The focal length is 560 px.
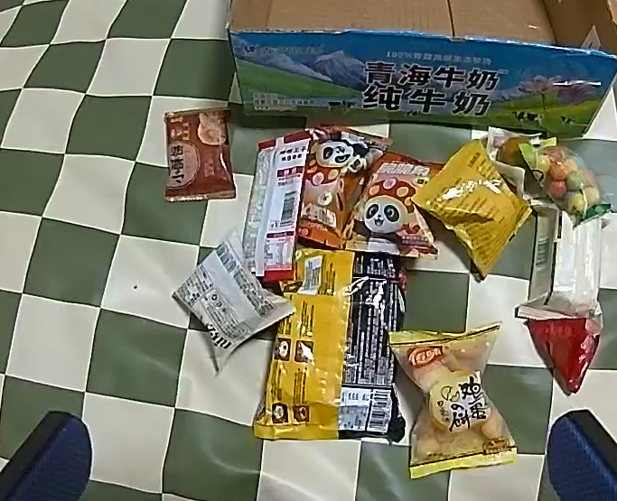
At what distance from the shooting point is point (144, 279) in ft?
1.533

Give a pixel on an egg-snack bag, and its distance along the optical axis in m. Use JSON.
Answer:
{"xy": [453, 397], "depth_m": 0.398}

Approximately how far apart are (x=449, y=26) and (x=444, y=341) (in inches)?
13.20

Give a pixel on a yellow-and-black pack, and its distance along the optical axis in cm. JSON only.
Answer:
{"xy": [336, 356], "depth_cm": 42.5}

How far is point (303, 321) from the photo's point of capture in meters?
0.433

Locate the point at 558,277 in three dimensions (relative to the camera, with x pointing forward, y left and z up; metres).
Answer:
(0.420, -0.203, -0.022)

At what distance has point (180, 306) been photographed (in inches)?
18.27

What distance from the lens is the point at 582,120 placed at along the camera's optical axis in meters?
0.454

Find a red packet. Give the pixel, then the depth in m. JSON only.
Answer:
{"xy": [564, 348], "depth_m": 0.413}

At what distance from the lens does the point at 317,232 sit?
459 millimetres

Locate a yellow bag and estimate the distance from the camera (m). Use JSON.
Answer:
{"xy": [472, 202], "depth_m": 0.422}

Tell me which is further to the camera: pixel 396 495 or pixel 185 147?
pixel 185 147

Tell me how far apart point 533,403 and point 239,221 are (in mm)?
297

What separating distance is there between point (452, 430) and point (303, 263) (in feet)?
0.590

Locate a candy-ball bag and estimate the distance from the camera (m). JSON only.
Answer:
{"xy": [564, 180], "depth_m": 0.444}

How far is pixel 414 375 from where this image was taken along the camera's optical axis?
0.413m

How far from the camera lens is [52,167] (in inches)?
19.45

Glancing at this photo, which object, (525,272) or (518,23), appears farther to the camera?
(518,23)

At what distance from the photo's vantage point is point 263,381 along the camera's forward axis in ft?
1.462

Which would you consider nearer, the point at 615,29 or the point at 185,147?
the point at 615,29

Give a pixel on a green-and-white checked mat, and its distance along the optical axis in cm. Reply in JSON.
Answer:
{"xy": [25, 180], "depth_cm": 48.8}

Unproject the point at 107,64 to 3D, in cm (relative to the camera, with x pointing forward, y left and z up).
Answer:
(53.2, 21.0, 19.4)

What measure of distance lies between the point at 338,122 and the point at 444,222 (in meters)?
0.140
